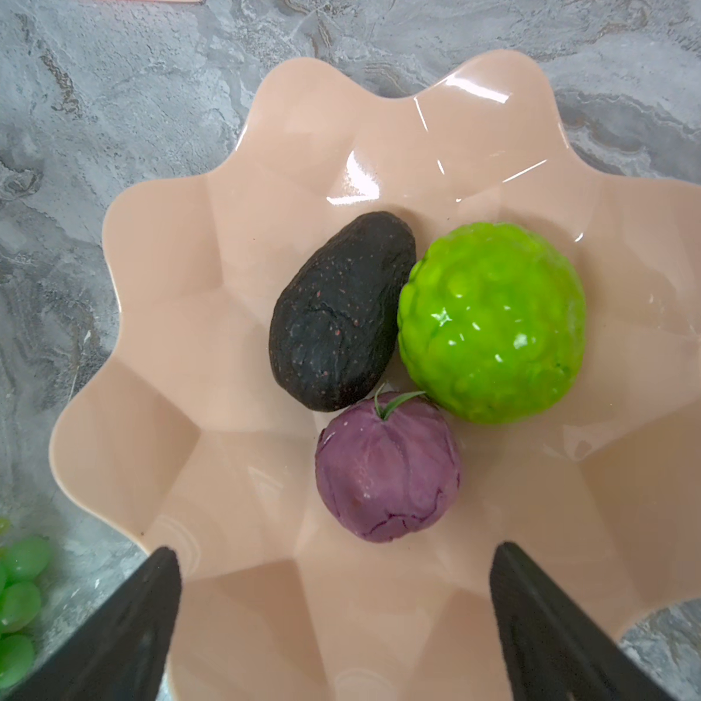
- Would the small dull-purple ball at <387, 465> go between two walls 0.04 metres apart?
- no
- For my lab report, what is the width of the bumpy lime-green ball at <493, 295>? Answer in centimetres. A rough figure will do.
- ~7 centimetres
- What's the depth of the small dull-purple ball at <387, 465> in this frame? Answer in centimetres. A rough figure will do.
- ~14 centimetres
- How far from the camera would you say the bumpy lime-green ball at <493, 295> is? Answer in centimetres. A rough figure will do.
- ~13 centimetres
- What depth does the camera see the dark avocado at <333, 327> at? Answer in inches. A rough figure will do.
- ~6 inches
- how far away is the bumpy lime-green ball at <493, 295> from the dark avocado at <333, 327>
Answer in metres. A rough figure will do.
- ~0.06 metres
